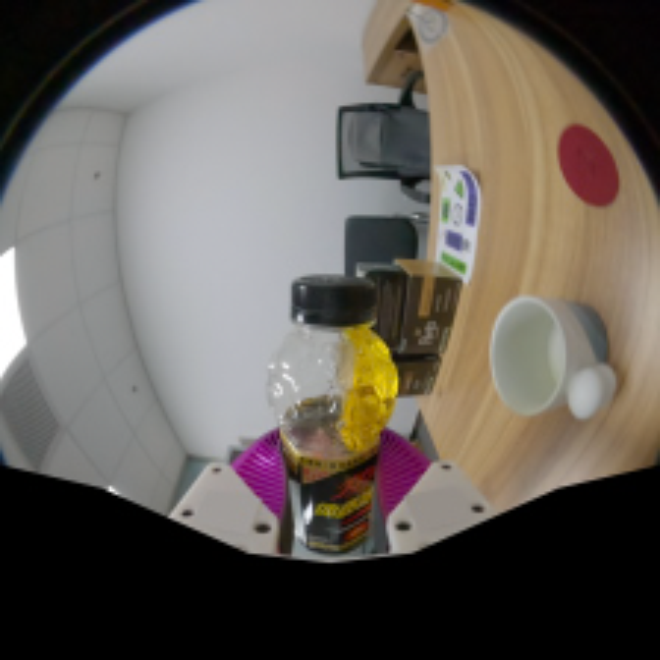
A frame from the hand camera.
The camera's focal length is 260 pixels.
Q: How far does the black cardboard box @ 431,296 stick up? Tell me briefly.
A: It stands 9.0 centimeters high.
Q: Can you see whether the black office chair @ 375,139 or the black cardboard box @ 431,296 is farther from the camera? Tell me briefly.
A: The black office chair is the farther one.
